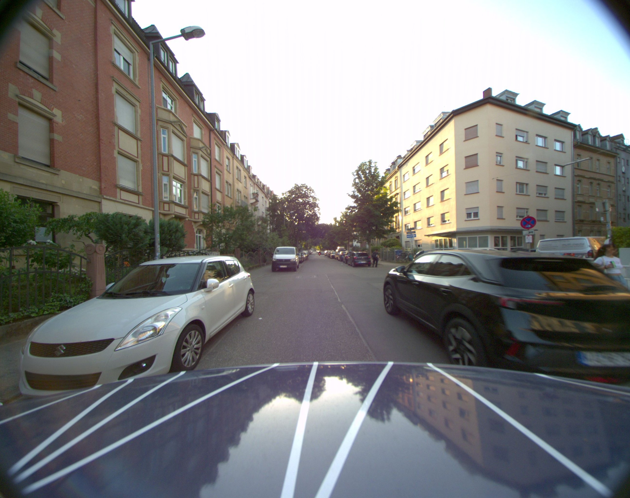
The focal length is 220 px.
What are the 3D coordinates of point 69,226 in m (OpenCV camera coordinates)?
(-9.84, -1.00, 8.81)

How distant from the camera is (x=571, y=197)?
91.1ft

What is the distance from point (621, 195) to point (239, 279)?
5533cm

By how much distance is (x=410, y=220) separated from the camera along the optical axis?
3611cm

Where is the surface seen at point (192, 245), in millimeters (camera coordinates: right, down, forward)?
(-11427, -576, 20464)

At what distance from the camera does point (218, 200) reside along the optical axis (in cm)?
2606

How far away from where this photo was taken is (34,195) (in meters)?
8.95

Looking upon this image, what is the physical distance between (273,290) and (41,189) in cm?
1040

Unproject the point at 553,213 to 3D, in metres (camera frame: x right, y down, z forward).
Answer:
(28.24, -4.54, 26.37)

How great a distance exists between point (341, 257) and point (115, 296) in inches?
1113

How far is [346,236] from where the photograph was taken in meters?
35.4

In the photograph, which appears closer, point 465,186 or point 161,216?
point 161,216

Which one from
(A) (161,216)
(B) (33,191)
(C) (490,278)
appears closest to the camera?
(C) (490,278)

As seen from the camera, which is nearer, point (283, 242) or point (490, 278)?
point (490, 278)

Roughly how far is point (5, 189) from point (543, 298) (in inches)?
590

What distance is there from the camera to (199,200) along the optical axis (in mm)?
20914

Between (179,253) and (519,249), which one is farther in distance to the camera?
(519,249)

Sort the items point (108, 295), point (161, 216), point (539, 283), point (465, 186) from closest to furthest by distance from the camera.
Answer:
point (539, 283), point (108, 295), point (161, 216), point (465, 186)

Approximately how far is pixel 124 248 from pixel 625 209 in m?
58.8

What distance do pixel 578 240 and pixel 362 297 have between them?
389 inches

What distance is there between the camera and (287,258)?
658 inches

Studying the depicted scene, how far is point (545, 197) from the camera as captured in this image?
25.9m

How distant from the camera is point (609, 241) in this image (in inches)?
253
